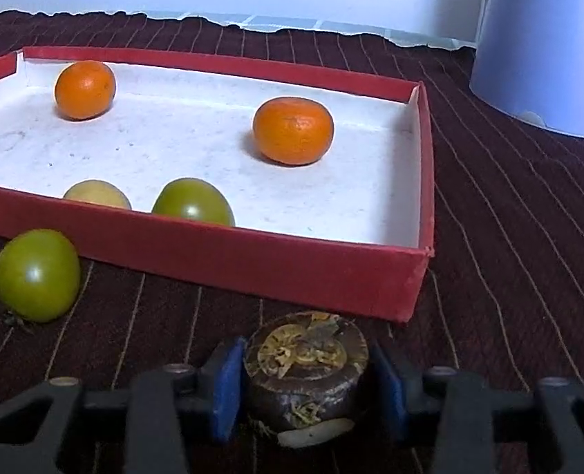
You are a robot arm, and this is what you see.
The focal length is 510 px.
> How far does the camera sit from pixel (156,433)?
About 0.073 m
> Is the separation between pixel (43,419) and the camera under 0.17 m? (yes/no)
Yes
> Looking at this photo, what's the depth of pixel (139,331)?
About 0.178 m
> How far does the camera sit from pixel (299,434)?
About 0.121 m
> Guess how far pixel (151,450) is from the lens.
About 0.068 m
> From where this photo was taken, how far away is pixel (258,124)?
About 0.275 m
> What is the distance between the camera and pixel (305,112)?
About 0.268 m
